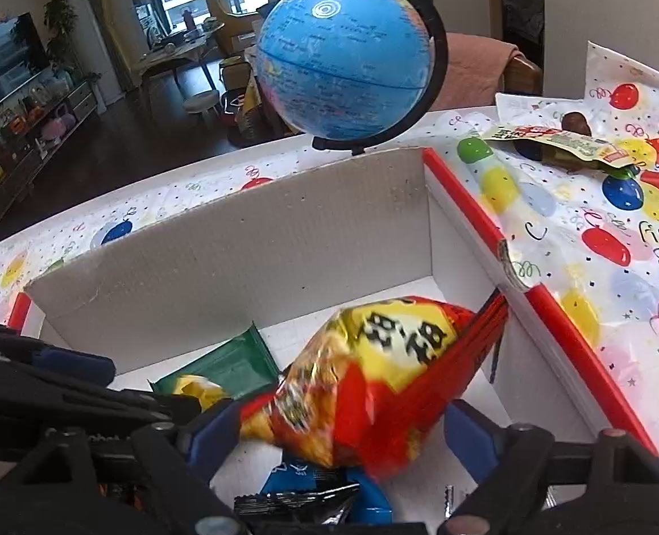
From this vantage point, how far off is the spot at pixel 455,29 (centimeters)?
Estimated at 170.5 cm.

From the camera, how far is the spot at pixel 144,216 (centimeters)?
Close to 46.3 cm.

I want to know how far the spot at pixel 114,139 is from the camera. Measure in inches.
It's 117.5 in away.

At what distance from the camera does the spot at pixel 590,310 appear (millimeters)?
Estimated at 240 mm.

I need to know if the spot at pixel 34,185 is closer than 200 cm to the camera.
no

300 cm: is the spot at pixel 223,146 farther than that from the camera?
no

